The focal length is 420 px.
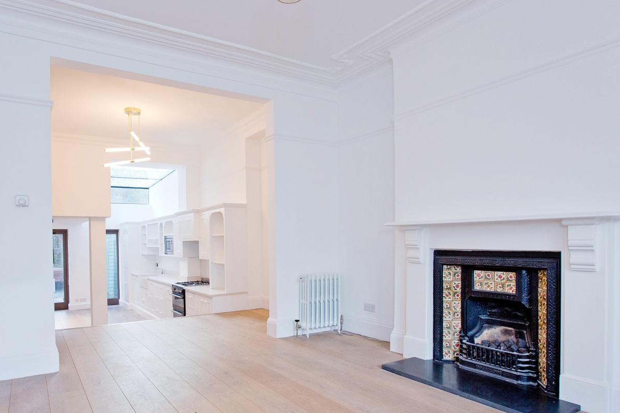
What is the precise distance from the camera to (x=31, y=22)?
3472 mm

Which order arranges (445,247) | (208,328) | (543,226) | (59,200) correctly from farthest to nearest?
(59,200) → (208,328) → (445,247) → (543,226)

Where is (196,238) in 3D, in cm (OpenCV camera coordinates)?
(-211, 60, 765)

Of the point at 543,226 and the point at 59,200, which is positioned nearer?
the point at 543,226

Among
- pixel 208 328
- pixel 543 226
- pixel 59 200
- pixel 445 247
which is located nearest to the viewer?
pixel 543 226

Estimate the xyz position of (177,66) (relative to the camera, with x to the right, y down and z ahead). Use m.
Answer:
(-1.35, -1.43, 4.24)

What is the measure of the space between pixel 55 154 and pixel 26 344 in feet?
15.9

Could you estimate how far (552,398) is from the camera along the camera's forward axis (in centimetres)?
288

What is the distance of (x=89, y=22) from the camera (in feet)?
11.8

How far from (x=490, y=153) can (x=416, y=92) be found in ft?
3.30

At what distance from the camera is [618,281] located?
2748mm

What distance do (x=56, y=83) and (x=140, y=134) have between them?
2433mm

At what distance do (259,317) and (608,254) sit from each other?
4.35 metres

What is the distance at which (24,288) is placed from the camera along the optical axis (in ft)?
11.0

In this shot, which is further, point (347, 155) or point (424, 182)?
point (347, 155)

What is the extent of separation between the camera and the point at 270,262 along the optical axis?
4915 millimetres

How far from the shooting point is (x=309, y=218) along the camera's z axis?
16.8 feet

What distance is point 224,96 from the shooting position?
4.87 meters

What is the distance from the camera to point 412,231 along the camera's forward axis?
3952 mm

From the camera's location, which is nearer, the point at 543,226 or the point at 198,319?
the point at 543,226

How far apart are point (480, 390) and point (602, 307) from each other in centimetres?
97

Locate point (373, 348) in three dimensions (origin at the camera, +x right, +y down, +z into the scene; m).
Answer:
(0.64, 1.45, 4.26)

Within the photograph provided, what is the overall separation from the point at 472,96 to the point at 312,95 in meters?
2.13
